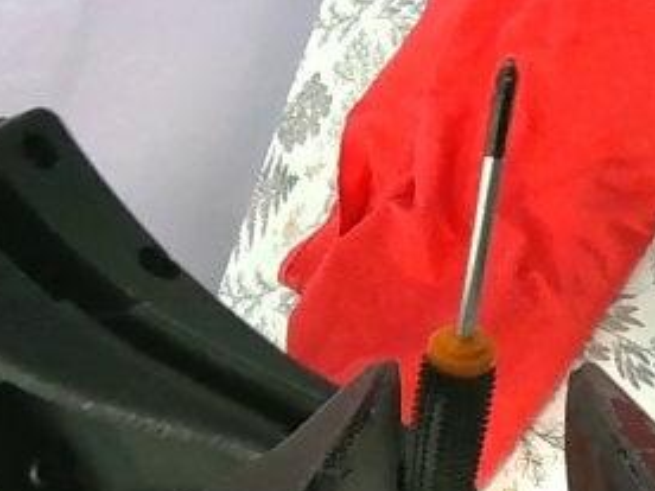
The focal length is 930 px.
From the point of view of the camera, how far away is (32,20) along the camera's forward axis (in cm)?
65.6

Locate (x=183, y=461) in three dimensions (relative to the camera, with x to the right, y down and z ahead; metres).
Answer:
(-0.026, 0.040, 0.179)

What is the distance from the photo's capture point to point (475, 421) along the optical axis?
5.99 inches

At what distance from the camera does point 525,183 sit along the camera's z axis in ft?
1.358

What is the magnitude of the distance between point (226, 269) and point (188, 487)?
0.587 meters

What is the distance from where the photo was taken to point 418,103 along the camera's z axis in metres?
0.492

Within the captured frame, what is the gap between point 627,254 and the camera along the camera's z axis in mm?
373

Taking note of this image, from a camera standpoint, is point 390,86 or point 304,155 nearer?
point 390,86

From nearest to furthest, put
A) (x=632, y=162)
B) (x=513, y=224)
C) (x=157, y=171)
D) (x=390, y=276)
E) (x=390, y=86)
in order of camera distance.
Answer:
(x=632, y=162) < (x=513, y=224) < (x=390, y=276) < (x=390, y=86) < (x=157, y=171)

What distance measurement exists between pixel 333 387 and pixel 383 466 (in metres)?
0.065

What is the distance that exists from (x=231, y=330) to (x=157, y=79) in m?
0.538

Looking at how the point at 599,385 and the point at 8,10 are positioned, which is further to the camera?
the point at 8,10

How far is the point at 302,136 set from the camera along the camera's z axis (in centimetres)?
65.2

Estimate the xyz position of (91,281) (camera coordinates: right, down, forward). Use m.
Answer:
(-0.045, 0.007, 0.190)

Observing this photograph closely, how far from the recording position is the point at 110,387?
0.568 feet

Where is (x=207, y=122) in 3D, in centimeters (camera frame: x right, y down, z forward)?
(-8.7, -9.2, 72.6)

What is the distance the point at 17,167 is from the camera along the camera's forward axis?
0.194 meters

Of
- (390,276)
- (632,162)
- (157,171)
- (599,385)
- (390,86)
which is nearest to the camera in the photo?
(599,385)

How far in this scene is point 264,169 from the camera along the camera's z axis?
68.8 centimetres

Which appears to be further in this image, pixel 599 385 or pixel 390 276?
pixel 390 276

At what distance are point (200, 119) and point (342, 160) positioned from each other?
0.670ft

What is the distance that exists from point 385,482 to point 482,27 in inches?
14.31

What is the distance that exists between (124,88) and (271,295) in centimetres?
18.8
